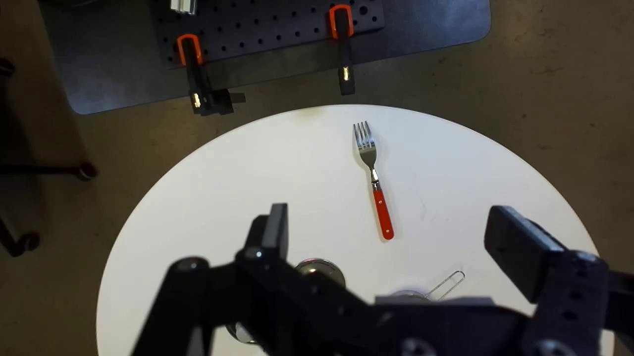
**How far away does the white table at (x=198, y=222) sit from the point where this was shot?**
The camera is 610 mm from the white table at (x=198, y=222).

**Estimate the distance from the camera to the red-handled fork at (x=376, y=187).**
567 mm.

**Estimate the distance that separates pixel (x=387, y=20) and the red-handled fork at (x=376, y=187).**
Roughly 240 mm.

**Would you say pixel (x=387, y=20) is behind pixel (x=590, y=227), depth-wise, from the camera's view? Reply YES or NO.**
NO

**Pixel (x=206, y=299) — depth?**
Estimated at 96 mm.

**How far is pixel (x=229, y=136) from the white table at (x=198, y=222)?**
Best guess: 156 mm.

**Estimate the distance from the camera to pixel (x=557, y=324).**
It's about 81 mm away.

